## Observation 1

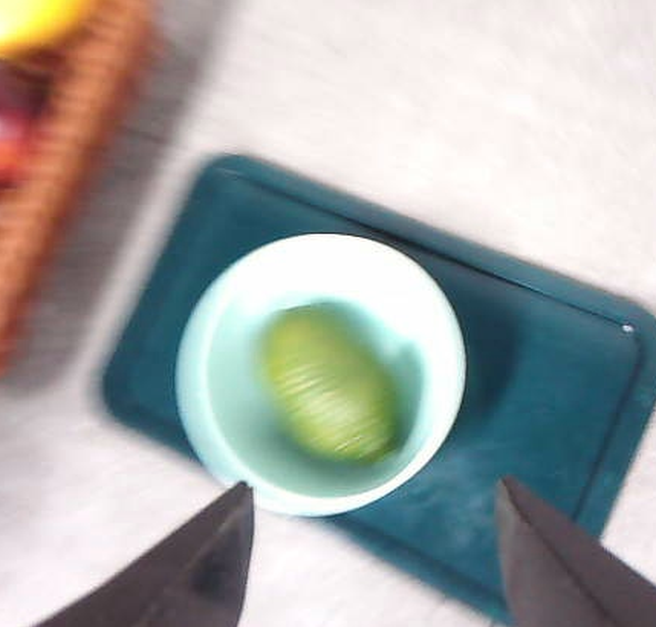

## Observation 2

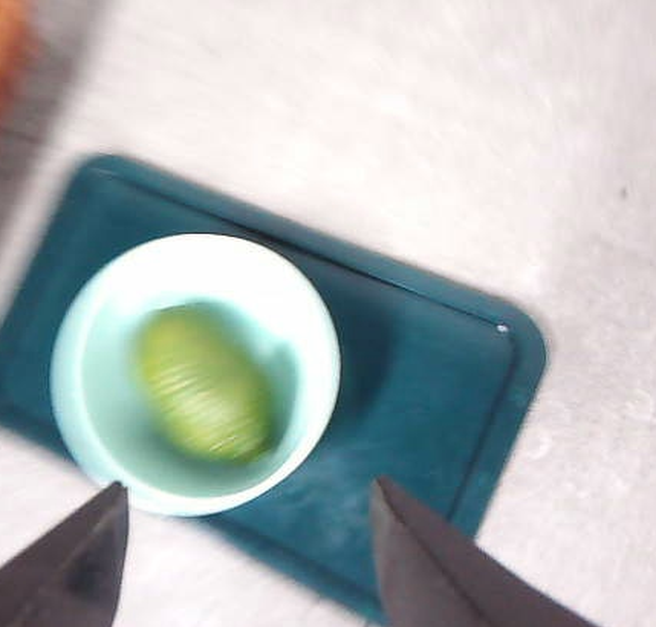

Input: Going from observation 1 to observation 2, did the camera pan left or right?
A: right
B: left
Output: A
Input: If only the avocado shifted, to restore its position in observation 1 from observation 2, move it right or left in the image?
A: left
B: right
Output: B
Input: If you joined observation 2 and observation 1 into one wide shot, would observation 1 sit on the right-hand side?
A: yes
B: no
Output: B
